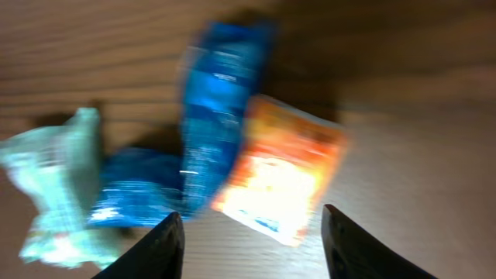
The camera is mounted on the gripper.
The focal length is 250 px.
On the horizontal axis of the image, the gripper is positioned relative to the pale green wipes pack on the right.
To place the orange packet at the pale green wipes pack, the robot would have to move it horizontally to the left in the image.
